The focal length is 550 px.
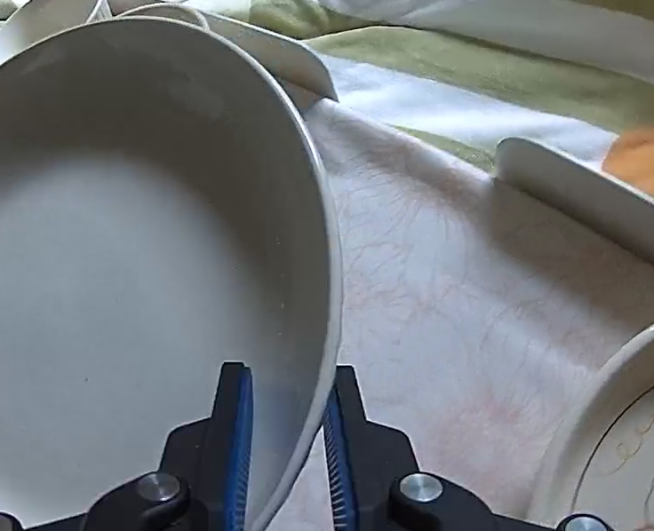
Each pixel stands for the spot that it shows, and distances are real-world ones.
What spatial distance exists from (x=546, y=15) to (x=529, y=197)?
0.331 metres

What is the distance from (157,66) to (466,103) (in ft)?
1.336

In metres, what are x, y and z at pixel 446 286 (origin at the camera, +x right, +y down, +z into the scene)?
(0.054, 0.010, 0.244)

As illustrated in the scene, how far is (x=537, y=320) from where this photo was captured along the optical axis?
22.7cm

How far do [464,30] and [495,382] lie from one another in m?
0.419

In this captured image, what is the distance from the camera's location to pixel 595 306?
8.73 inches

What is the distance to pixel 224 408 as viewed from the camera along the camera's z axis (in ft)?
0.326

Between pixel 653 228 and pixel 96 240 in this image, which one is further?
pixel 653 228

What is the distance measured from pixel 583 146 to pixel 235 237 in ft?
1.383

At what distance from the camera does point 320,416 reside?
10.1cm

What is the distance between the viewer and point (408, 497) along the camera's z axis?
0.249 ft

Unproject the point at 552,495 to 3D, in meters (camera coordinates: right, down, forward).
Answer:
(0.086, 0.086, 0.180)

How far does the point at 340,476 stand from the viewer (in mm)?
84

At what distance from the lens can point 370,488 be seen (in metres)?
0.080

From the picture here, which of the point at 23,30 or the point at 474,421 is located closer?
the point at 474,421

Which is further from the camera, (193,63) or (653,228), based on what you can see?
(653,228)

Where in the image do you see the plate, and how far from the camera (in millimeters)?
[104,279], 156 millimeters

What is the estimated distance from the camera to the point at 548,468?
0.578 feet
